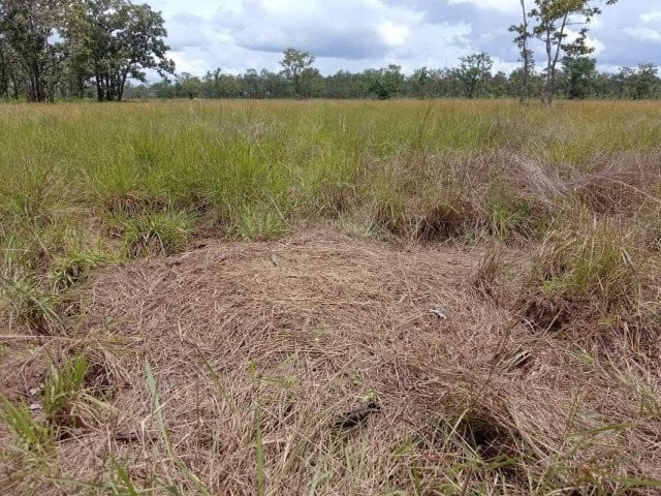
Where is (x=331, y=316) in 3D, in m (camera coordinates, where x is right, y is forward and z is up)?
(0.00, 1.85, -0.32)

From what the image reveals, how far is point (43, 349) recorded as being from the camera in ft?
5.29

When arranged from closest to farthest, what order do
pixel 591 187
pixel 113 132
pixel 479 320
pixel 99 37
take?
pixel 479 320
pixel 591 187
pixel 113 132
pixel 99 37

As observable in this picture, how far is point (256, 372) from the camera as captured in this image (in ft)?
5.14

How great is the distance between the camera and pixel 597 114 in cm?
624

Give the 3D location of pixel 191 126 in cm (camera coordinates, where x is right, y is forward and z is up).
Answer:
(-154, 445, 134)

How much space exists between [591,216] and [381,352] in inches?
75.3

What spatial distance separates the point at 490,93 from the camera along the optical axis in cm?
3145

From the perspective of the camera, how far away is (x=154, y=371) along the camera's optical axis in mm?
1593

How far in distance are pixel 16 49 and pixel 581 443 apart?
3270 cm

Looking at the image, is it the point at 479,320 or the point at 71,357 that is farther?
the point at 479,320

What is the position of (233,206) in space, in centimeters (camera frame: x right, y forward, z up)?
(-70, 291, 30)

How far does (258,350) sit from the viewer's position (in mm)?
1668

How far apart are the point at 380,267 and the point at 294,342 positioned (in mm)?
798

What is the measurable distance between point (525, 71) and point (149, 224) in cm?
1481

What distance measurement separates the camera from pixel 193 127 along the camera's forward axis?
436 cm

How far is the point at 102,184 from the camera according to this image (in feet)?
9.59

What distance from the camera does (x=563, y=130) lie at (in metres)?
4.50

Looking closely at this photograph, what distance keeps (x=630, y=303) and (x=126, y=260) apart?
8.60ft

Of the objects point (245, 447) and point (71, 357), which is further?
point (71, 357)

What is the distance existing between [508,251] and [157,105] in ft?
29.2

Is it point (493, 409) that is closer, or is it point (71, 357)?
point (493, 409)

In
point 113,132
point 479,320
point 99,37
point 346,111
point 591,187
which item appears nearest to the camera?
point 479,320
